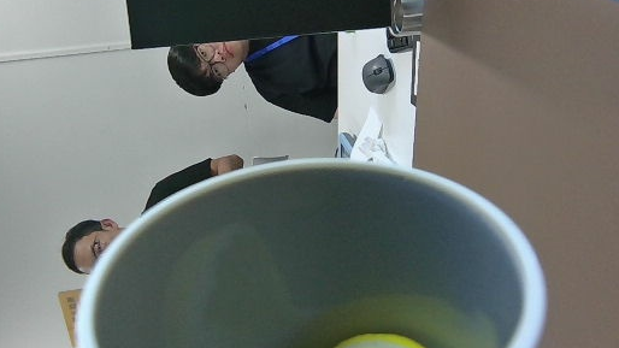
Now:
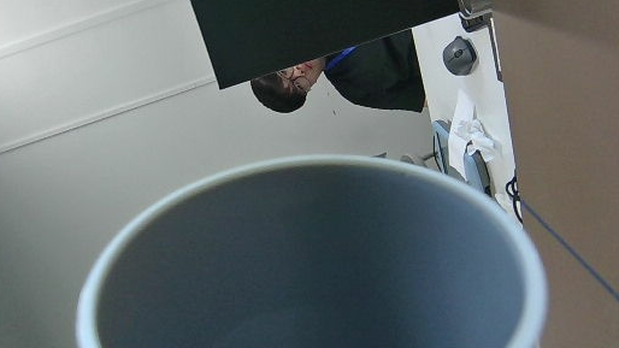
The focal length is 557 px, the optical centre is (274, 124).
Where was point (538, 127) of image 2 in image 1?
[441, 154]
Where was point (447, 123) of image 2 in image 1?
[353, 137]
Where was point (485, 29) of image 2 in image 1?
[409, 52]
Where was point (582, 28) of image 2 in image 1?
[503, 65]
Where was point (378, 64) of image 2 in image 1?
[299, 67]
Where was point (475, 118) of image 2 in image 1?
[380, 137]
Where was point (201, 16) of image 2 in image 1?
out of view
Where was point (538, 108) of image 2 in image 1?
[445, 137]
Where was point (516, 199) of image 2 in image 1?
hidden
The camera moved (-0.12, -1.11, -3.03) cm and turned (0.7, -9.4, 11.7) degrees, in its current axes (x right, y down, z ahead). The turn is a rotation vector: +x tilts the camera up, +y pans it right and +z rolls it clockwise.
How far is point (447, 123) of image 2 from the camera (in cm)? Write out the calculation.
Same point in image 1: (353, 137)
Lens distortion: small
Corrected for the turn = (353, 137) rotated by (-0.7, 9.4, -11.7) degrees = (450, 118)
Parallax in y = 118 - 123 = -5 px, too small to triangulate
Depth by eye ≈ 133.8 cm
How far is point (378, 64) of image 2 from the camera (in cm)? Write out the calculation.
Same point in image 1: (299, 67)
Lens distortion: small
Corrected for the turn = (299, 67) rotated by (-0.7, 9.4, -11.7) degrees = (380, 59)
Parallax in y = 59 - 64 = -5 px, too small to triangulate
Depth by eye ≈ 165.2 cm
